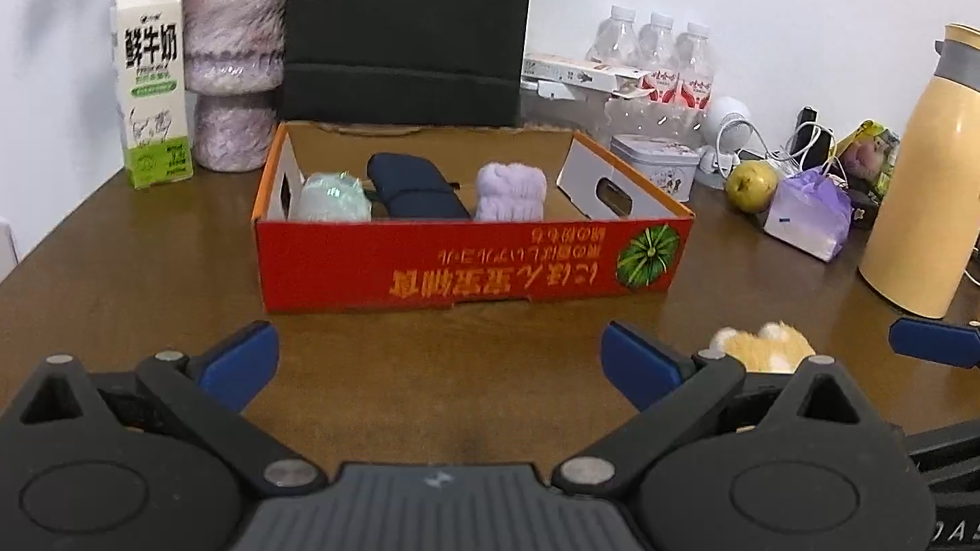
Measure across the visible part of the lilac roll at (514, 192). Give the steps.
Real size ≈ 5.8 cm
Edges: (476, 191), (547, 194)
Size in pixels = sqrt((547 - 476)^2 + (194 - 191)^2) = 71 px
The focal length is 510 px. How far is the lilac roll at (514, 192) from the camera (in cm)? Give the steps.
Depth = focal length * real size / size in pixels = 510 * 5.8 / 71 = 41.7 cm
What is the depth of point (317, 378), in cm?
27.8
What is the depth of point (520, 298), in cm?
37.1
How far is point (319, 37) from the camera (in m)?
0.505
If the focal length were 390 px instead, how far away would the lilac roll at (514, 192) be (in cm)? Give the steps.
Depth = focal length * real size / size in pixels = 390 * 5.8 / 71 = 31.9 cm
